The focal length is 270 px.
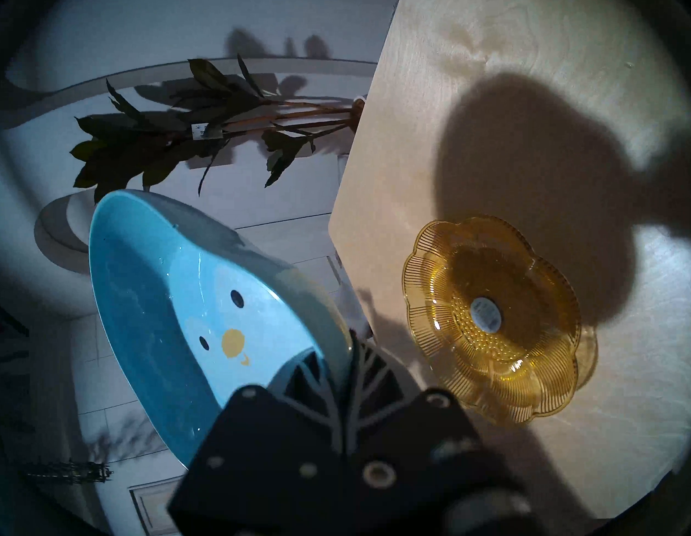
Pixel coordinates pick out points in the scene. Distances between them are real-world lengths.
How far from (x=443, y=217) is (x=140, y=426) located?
2370 mm

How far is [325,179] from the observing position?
2.097m

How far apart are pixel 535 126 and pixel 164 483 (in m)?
2.463

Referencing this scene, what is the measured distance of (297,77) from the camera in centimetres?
116.2

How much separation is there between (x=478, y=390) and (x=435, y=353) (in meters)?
0.068

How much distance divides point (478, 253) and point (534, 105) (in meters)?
0.141

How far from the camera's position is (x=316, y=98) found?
1292 millimetres

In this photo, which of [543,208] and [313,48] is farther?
[313,48]

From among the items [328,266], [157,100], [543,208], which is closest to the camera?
[543,208]

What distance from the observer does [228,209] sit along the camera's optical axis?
6.413 feet

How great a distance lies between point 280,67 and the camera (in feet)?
3.770

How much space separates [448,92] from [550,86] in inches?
4.27

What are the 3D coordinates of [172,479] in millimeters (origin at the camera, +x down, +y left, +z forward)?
(1448, 1184, 1494)

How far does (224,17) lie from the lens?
947 mm

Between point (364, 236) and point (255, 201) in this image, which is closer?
point (364, 236)

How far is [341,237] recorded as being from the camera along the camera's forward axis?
586 millimetres

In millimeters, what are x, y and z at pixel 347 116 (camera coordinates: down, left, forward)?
(-822, -14, 1394)

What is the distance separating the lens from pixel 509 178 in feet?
0.728

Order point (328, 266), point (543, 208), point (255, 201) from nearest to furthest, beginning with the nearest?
point (543, 208), point (255, 201), point (328, 266)

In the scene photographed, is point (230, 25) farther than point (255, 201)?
No

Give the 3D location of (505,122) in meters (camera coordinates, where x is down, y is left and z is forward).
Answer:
(-0.125, -0.138, 0.210)

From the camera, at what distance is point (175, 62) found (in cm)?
102.2

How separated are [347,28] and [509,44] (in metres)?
1.452
